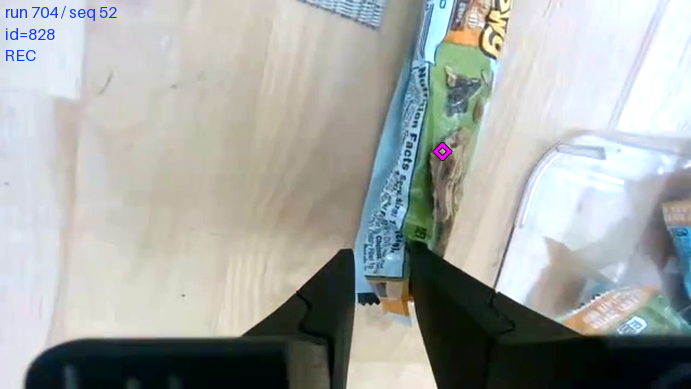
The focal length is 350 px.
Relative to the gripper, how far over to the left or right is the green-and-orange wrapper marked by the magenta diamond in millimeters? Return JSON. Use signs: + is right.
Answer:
{"right_mm": 18}
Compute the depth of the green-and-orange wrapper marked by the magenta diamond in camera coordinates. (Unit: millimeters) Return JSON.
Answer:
{"value_mm": 105}
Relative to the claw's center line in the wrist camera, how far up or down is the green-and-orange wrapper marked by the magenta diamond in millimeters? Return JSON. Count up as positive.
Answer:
{"up_mm": 32}
